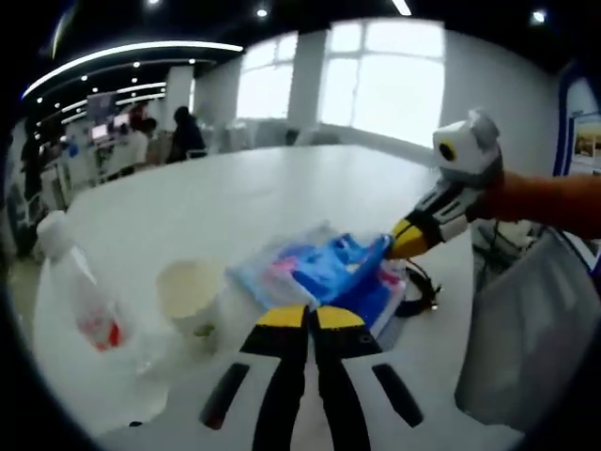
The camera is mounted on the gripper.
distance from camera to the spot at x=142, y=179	0.59m
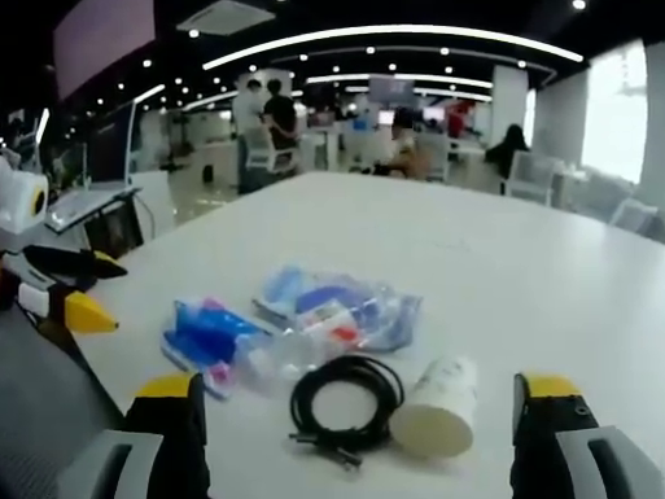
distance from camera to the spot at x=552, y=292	0.38m
